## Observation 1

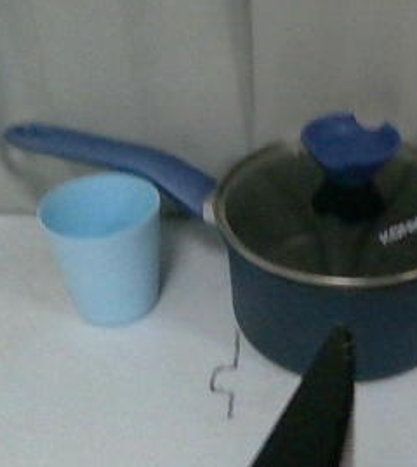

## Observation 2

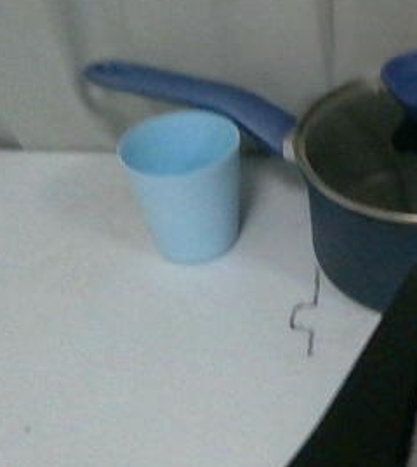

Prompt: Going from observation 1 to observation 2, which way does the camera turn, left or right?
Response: Left

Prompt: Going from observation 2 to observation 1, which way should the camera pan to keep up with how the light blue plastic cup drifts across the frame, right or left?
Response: Left

